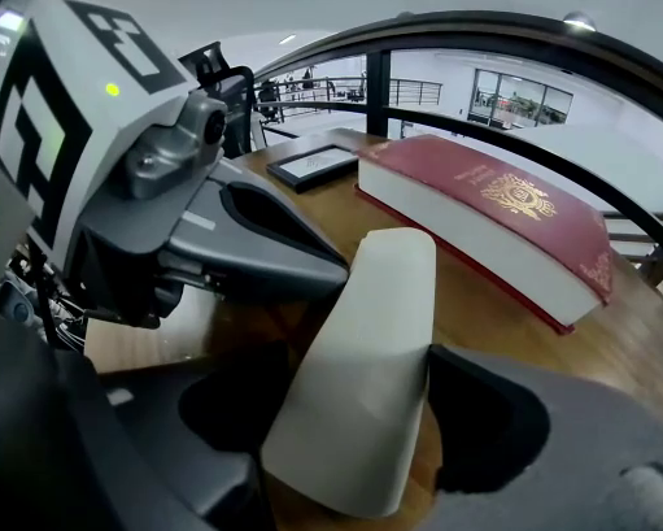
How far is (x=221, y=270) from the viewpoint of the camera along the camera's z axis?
79mm

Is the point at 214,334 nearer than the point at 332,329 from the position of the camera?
No

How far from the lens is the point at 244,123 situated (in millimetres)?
699

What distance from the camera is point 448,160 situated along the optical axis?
181 mm

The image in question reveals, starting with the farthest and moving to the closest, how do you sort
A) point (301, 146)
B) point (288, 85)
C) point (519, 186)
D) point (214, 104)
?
1. point (288, 85)
2. point (301, 146)
3. point (519, 186)
4. point (214, 104)

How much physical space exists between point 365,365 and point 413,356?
0.074ft

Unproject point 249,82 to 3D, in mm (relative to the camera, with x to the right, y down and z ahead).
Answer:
(-363, -737, 598)

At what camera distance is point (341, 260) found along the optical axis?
12.6cm

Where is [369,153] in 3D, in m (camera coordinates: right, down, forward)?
(0.040, -0.124, 0.195)

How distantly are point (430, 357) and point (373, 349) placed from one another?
0.088 ft

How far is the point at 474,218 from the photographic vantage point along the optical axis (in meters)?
0.126

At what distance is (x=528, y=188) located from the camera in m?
0.136

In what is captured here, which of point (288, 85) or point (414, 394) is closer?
point (414, 394)

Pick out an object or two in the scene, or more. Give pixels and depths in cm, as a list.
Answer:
- case (365, 355): 8.8 cm

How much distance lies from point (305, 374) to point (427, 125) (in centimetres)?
52.0

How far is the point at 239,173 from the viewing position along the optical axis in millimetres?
113

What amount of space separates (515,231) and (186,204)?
7.41 inches

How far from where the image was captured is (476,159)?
0.185 m
